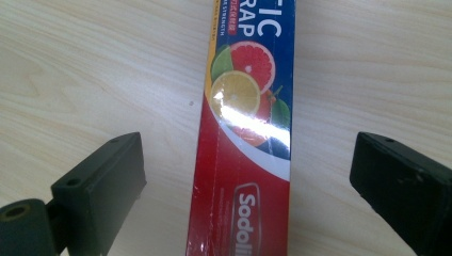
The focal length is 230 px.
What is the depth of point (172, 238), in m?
0.17
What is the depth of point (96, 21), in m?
0.21
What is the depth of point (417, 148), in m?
0.17
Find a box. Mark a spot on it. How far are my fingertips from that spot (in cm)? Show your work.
Where the fingertips would meet: at (244, 141), depth: about 11.2 cm
Box: at (239, 211), depth: about 11.8 cm
Forward = object depth - fingertip depth = 11.8 - 11.2 = 0.6 cm
Right of the fingertips: about -0.2 cm
Down from the fingertips: about 3.6 cm
Total distance = sqrt(forward^2 + right^2 + down^2) = sqrt(0.6^2 + (-0.2)^2 + 3.6^2) = 3.7 cm
